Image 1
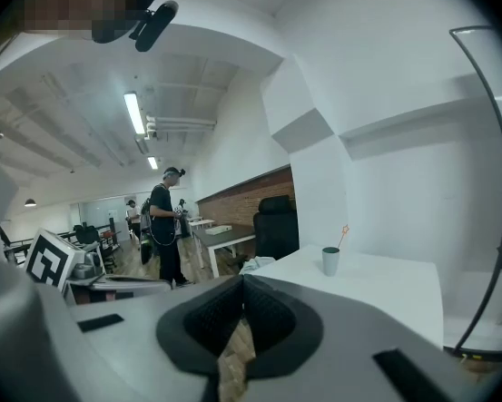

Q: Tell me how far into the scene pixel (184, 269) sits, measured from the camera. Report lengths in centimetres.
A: 223 centimetres
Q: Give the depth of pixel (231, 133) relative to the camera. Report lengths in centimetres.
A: 198 centimetres
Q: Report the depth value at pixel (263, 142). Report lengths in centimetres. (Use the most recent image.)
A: 141 centimetres
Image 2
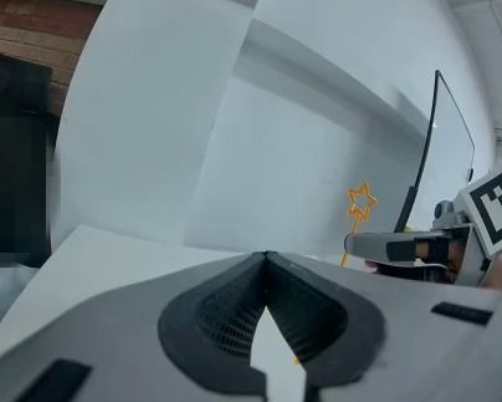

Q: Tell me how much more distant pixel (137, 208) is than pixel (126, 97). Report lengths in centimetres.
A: 10 centimetres
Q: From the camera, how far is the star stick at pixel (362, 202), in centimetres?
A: 98 centimetres
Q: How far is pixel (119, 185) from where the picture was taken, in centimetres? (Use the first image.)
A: 384 centimetres
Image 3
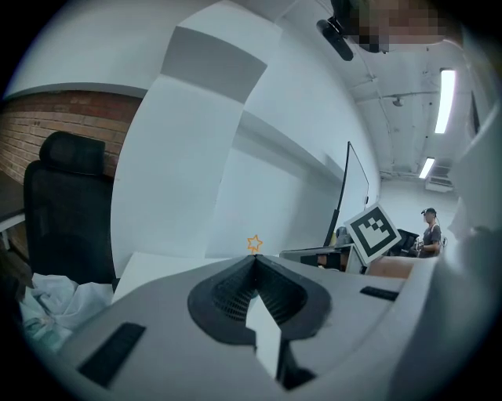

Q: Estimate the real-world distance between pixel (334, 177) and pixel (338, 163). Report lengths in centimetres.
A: 15 centimetres
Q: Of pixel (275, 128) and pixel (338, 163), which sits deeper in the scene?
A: Pixel (338, 163)
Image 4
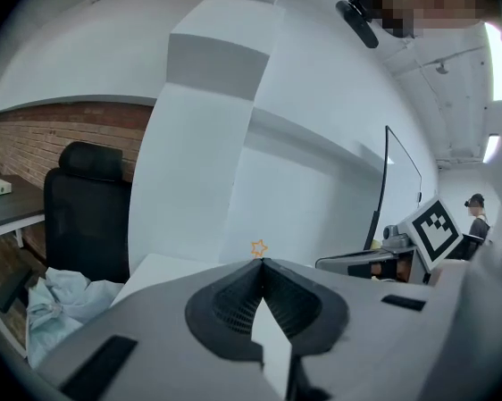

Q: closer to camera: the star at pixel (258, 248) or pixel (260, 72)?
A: Pixel (260, 72)
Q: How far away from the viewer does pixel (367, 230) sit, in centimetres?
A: 107 centimetres
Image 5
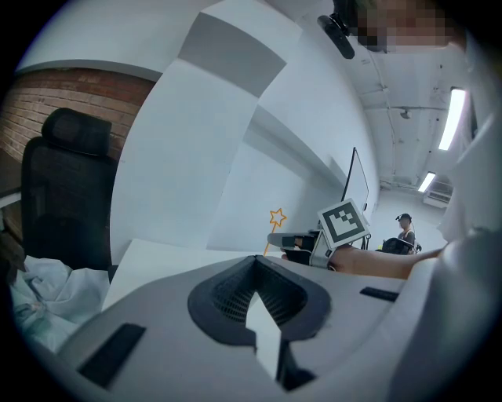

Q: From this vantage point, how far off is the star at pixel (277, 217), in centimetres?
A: 91 centimetres
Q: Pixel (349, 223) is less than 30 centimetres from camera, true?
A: Yes
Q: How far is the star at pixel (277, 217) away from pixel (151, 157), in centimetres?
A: 85 centimetres
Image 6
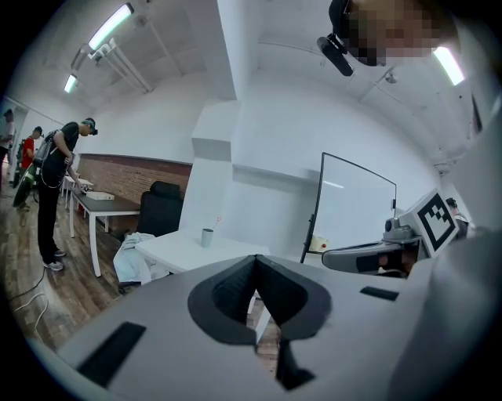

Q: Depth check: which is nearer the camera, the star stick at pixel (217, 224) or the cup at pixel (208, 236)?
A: The cup
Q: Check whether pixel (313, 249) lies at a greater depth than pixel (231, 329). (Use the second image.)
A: Yes
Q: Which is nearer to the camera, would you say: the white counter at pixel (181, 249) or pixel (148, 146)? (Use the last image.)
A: The white counter at pixel (181, 249)
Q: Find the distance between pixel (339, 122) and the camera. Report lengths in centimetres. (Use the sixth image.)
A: 114 centimetres
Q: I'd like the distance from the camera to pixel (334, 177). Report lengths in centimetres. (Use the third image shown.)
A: 105 centimetres
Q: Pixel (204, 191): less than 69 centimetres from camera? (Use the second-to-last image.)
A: Yes
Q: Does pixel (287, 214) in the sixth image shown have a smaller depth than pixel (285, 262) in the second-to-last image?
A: No
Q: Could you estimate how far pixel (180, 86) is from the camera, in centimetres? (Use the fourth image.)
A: 43 centimetres
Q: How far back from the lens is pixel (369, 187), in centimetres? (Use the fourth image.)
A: 99 centimetres
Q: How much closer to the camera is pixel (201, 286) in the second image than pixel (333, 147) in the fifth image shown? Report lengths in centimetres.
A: 78 centimetres
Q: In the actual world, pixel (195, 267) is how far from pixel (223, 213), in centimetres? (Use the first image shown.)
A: 131 centimetres
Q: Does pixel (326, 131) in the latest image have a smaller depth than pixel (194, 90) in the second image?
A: No
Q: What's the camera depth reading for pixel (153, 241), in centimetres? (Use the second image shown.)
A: 51 centimetres
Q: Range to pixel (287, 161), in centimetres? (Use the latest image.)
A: 112 centimetres
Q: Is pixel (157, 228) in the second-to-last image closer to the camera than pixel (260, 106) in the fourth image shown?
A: Yes
